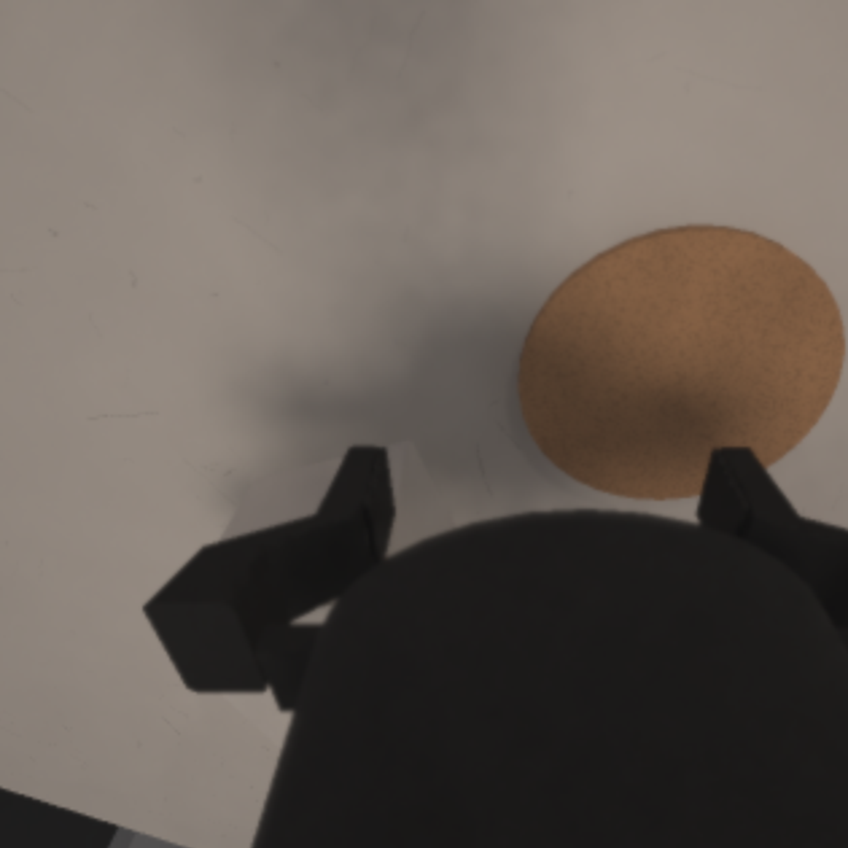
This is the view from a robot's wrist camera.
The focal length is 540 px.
> what correction lines the end effector up with the coaster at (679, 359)? horizontal and vertical
Give it in centimetres. Roughly is fine.
4cm right, then 2cm up
> what correction lines the end effector up with the spot at (259, 197)? horizontal and vertical
Give it in centimetres. Roughly is fine.
7cm left, then 6cm up
> Check whether the spot at (122, 469) sits less than 10cm away from the jaw tips.
no
> Along the gripper's forward direction, how far do the fingertips have left to the coaster in centimetres? Roughly is fine.
about 3cm
> How far should the end effector advance along its axis to be level with the spot at (259, 197) in centimetres? Roughly is fine.
about 4cm
